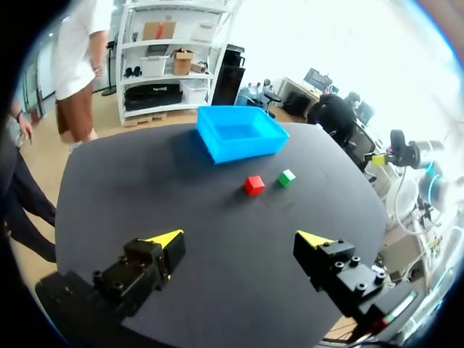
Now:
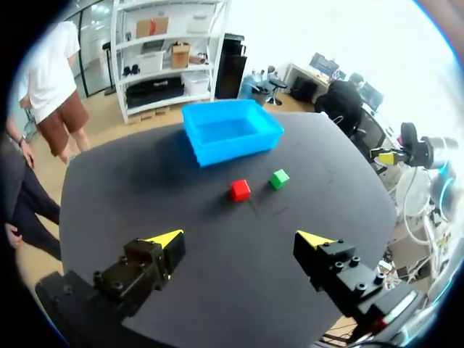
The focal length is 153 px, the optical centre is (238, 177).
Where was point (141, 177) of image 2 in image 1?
[154, 169]
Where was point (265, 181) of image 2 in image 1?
[274, 179]
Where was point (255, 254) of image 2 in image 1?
[271, 244]
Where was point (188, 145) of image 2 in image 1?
[201, 144]
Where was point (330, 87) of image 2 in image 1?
[323, 102]
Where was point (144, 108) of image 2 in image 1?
[142, 112]
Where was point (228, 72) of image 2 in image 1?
[225, 83]
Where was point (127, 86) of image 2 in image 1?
[127, 88]
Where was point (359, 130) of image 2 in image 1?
[349, 142]
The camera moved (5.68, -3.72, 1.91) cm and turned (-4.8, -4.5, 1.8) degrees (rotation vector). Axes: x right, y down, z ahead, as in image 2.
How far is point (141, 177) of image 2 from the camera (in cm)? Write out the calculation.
Same point in image 1: (154, 169)
Lens distortion: too large to triangulate
Estimated depth ~ 29.5 cm
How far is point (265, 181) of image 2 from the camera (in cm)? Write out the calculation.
Same point in image 1: (274, 179)
Lens distortion: small
Corrected for the turn = (274, 179) rotated by (4.8, 4.5, -1.8) degrees = (287, 165)
Disparity in x = 287 - 265 = 22 px
Pixels from centre = 287 - 238 = 49 px
Depth = (focal length * move right - pixels from centre * move ahead) / disparity = (153 * 5.68 - 49 * 1.91) / 22 = (869.04 - 93.59) / 22 = 775.45 / 22 = 35.2 cm
